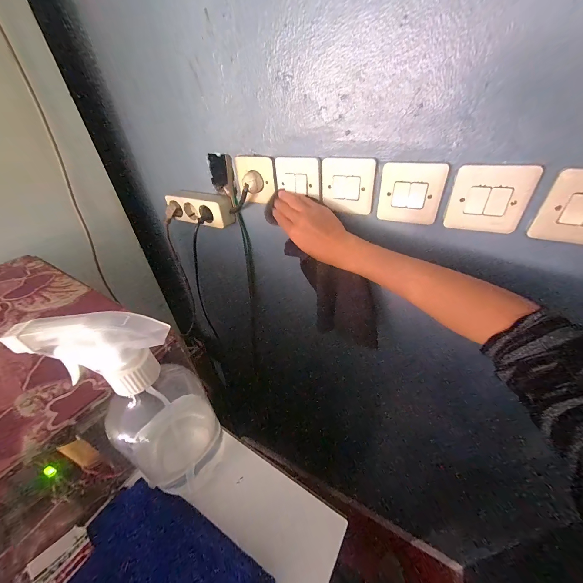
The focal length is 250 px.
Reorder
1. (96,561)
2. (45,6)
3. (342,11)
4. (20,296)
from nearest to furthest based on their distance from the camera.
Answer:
(96,561) → (342,11) → (20,296) → (45,6)

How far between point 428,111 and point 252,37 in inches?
10.20

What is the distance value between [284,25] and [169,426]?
497 mm

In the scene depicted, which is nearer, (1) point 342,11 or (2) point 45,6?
(1) point 342,11

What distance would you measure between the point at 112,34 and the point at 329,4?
38.6 cm

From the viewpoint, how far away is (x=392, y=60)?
289 millimetres

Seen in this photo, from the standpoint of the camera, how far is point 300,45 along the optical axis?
32.1 centimetres

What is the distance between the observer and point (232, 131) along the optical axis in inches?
17.25

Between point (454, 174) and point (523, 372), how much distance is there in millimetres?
237

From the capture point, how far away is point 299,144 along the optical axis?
0.391 meters

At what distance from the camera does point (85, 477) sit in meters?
0.241

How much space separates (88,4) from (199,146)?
251 millimetres

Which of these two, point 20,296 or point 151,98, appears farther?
point 151,98

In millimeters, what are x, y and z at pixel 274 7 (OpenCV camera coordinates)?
(-21, -355, 311)

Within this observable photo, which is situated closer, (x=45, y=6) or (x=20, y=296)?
(x=20, y=296)

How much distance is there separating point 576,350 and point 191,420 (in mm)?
384

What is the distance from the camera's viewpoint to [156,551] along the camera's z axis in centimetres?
20.9

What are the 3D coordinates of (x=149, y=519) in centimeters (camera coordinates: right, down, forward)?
(-12.8, 20.7, 22.6)

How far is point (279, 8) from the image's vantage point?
31.0cm

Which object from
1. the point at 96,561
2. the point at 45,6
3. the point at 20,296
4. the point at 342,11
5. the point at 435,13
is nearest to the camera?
the point at 96,561

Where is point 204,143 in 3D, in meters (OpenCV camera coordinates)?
(-0.165, -0.282, 0.476)

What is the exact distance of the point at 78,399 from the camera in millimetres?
217

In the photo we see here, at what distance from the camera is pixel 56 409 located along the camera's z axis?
206 millimetres
